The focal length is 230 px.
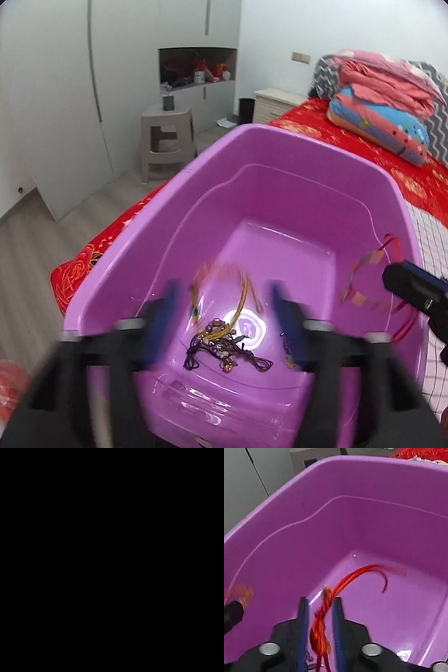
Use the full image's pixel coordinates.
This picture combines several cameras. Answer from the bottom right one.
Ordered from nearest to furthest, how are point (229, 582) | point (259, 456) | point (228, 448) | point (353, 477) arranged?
point (229, 582)
point (353, 477)
point (228, 448)
point (259, 456)

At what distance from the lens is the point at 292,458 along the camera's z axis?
1225 millimetres

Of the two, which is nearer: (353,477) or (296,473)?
(353,477)

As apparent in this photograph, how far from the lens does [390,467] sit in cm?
27.9

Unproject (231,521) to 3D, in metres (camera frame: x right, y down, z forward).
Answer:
(-0.695, -0.255, 1.396)

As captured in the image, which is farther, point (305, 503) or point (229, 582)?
point (305, 503)

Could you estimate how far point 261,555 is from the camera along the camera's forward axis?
0.963 ft

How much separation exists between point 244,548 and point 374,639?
0.220 meters

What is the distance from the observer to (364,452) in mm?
1938

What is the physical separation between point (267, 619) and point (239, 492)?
4.129 ft

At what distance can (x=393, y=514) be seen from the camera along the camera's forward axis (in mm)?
326

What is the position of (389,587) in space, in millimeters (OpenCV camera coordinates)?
(89, 45, 366)

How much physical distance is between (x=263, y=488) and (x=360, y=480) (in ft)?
4.240

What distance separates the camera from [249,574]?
0.284 metres

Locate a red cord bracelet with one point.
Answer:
(323,627)

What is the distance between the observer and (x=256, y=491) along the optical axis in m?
1.421

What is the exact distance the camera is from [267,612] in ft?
1.061

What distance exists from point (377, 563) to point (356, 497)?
0.411 feet
